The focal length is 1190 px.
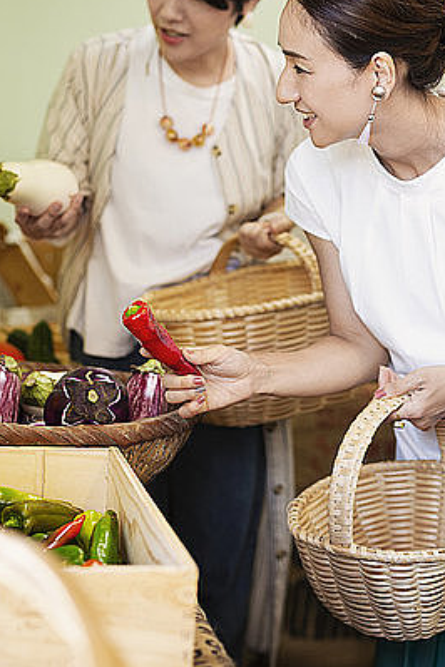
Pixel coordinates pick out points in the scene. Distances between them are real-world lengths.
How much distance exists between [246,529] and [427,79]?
1.25 metres

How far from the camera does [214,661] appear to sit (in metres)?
1.17

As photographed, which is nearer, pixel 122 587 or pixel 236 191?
pixel 122 587

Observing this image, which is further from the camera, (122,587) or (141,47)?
(141,47)

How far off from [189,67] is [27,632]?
1.66 m

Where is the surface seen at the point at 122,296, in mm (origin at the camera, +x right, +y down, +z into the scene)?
(-208, -77, 2506)

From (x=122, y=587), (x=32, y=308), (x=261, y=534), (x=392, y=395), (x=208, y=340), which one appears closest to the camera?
(x=122, y=587)

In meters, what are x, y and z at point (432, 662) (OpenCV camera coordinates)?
(0.33, 0.52, 1.87)

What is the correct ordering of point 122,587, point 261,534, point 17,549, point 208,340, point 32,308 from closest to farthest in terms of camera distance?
point 17,549
point 122,587
point 208,340
point 261,534
point 32,308

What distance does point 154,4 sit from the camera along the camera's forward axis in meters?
2.33

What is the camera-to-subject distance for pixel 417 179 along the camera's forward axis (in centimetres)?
181

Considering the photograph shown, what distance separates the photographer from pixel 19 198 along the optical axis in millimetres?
2298

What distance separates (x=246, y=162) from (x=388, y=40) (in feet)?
2.83

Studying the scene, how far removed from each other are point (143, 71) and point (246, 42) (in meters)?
0.25

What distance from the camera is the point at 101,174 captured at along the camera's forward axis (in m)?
2.51

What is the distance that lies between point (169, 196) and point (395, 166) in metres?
0.75

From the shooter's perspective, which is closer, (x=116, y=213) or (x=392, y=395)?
(x=392, y=395)

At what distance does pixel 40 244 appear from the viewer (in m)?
4.52

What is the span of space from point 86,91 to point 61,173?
0.77 feet

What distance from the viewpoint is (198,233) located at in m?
2.51

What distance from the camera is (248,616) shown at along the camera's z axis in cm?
288

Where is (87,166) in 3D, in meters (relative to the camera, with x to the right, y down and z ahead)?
(-0.29, -0.36, 2.55)

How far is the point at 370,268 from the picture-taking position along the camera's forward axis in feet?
6.18
